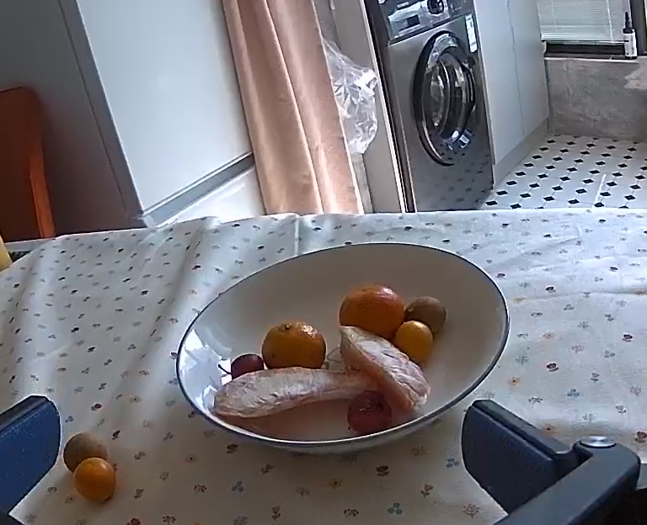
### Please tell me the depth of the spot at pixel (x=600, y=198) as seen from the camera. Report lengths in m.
about 2.147 metres

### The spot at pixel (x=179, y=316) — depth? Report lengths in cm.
about 49.6 centimetres

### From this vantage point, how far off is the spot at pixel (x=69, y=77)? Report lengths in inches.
about 44.2 inches

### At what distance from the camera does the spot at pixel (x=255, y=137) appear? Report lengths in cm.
about 139.0 centimetres

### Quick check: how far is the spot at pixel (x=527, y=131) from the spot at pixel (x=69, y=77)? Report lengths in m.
about 2.018 metres

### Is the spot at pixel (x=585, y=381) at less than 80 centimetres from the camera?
yes

